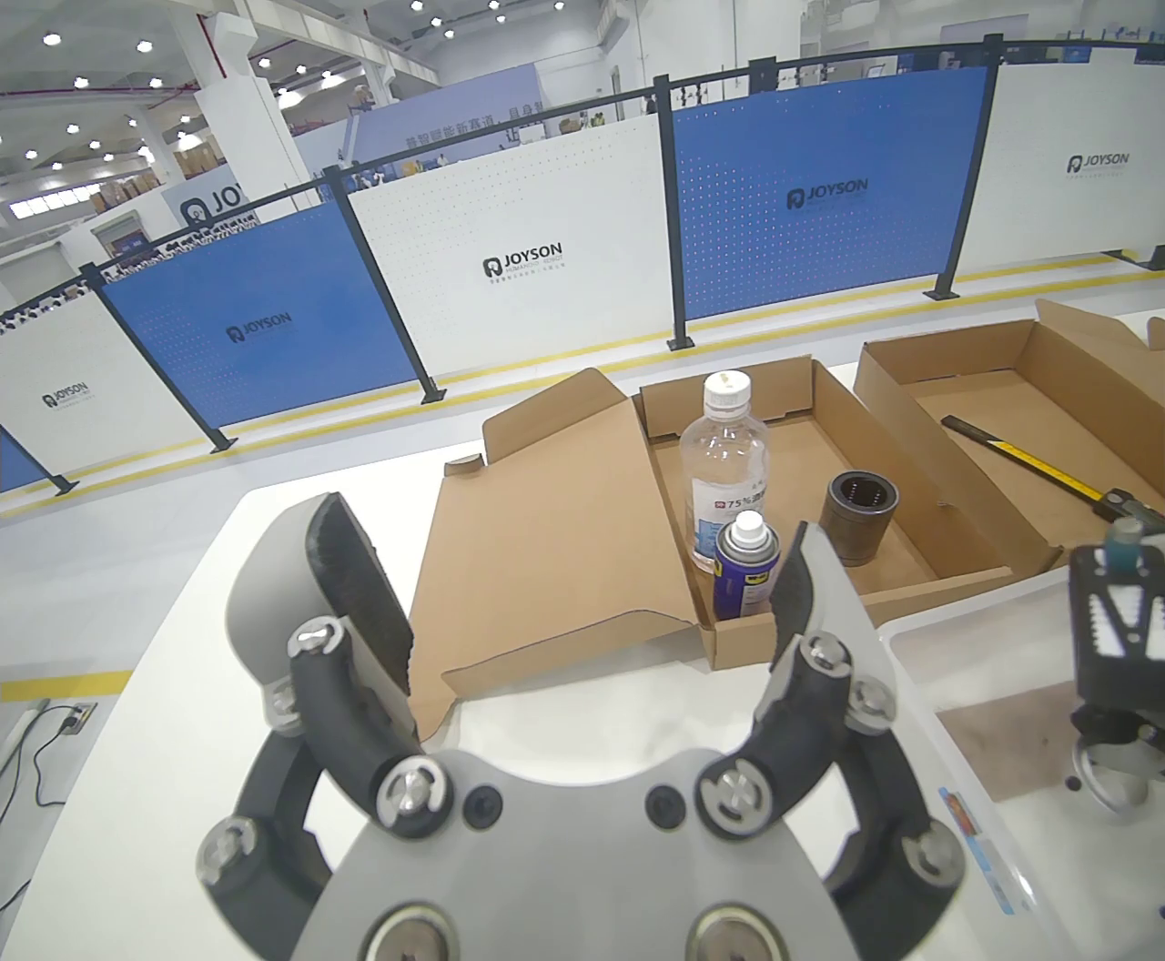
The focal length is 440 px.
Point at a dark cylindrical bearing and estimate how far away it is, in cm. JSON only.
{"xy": [859, 499], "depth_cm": 35.7}
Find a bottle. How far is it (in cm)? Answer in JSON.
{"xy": [725, 445], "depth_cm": 30.7}
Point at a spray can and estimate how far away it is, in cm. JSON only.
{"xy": [746, 545], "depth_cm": 29.3}
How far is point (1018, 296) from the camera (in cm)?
205.8
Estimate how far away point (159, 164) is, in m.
2.108
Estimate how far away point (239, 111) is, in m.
1.952
